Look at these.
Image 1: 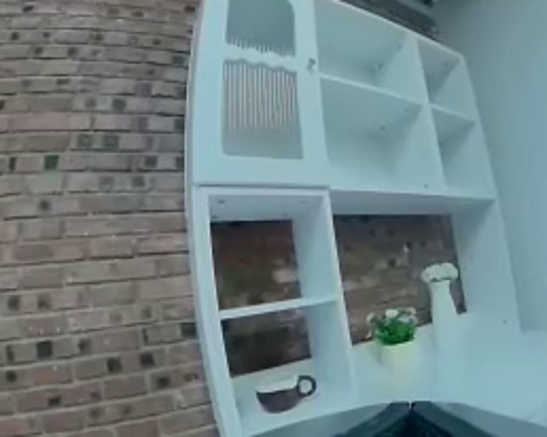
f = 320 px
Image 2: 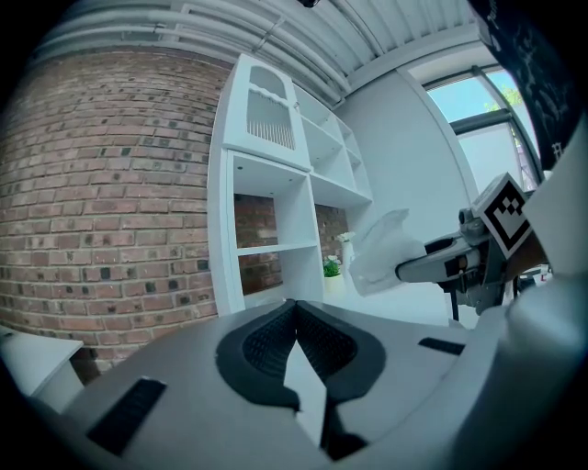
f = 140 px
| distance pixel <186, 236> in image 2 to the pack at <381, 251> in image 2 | 585 mm |
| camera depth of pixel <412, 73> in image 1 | 976 mm |
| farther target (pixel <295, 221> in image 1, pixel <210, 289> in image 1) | pixel <295, 221> in image 1 |
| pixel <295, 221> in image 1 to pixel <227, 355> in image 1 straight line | 412 mm |
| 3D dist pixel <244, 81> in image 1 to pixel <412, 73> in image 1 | 594 mm |
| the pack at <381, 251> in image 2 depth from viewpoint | 159 mm |
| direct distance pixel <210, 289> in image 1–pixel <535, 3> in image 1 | 1657 mm |
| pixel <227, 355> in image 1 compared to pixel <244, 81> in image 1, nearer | pixel <244, 81> in image 1 |
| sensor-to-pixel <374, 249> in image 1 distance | 1101 mm |
